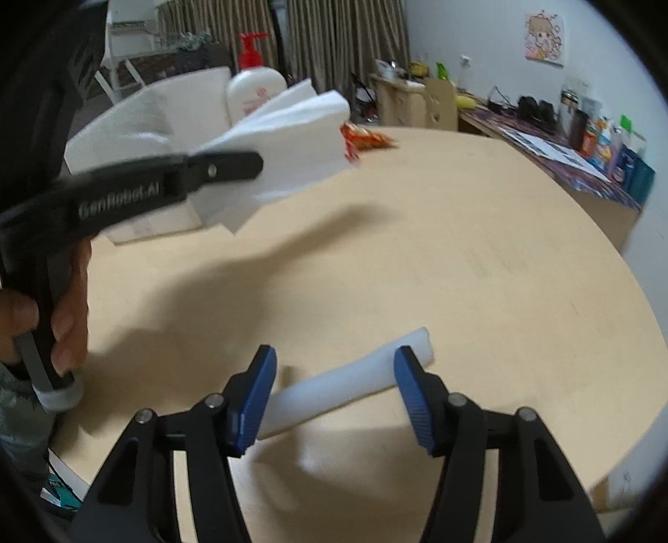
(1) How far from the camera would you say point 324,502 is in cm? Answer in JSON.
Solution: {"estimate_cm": 8.6}
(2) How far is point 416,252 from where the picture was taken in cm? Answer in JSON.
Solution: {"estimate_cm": 18.9}
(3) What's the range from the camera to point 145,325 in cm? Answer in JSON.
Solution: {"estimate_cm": 16.0}
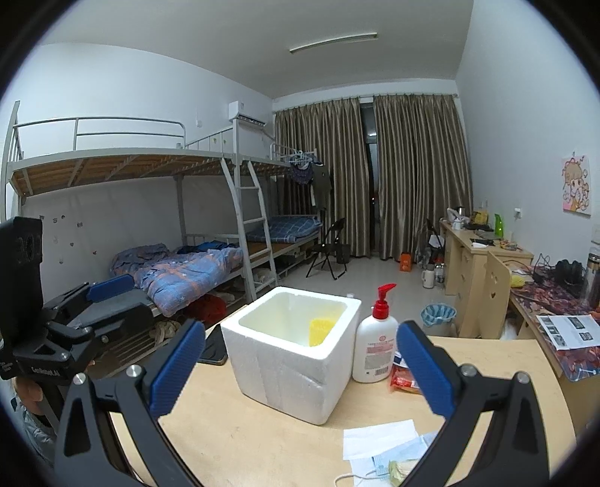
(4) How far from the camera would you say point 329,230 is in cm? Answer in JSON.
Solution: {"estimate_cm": 272.4}
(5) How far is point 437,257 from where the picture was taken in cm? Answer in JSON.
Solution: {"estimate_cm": 255.7}
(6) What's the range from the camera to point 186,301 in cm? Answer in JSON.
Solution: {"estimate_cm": 135.4}
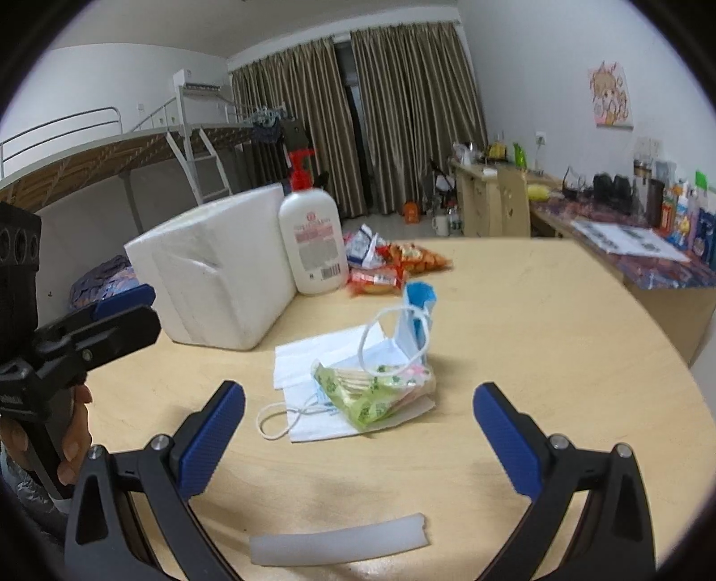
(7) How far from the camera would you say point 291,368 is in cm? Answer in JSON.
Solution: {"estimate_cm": 26.1}
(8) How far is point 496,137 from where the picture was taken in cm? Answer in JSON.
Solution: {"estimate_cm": 233.9}
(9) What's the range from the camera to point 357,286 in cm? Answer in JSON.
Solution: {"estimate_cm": 35.8}
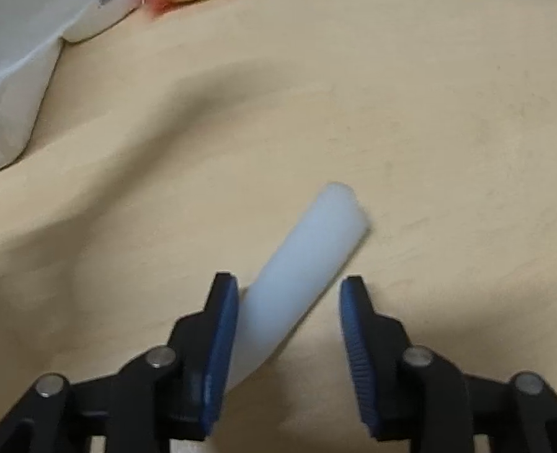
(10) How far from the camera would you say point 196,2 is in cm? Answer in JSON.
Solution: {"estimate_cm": 25.2}
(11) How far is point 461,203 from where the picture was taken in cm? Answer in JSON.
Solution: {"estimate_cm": 14.0}
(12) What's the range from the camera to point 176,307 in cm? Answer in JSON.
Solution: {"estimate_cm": 13.7}
